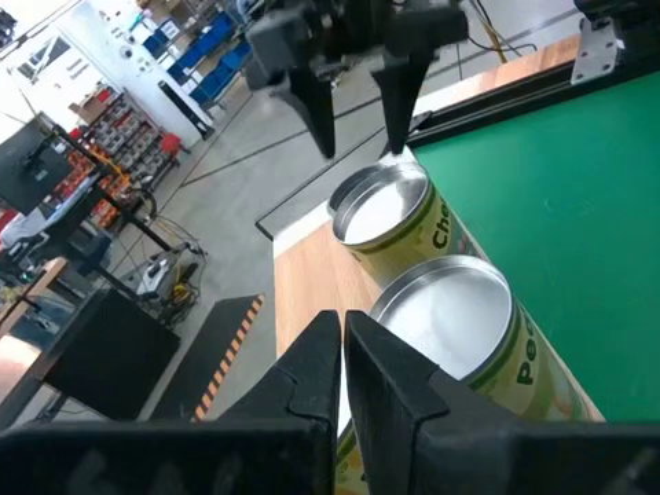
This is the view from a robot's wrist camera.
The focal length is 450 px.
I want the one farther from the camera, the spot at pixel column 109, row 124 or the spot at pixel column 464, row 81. the spot at pixel column 109, row 124
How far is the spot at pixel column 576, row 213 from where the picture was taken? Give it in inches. 19.7 inches
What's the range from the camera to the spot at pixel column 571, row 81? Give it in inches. 24.9 inches
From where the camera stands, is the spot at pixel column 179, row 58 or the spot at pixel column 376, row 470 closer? the spot at pixel column 376, row 470
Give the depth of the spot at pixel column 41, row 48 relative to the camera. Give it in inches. 187.3 inches
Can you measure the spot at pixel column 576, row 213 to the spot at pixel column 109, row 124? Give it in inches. 232.5 inches
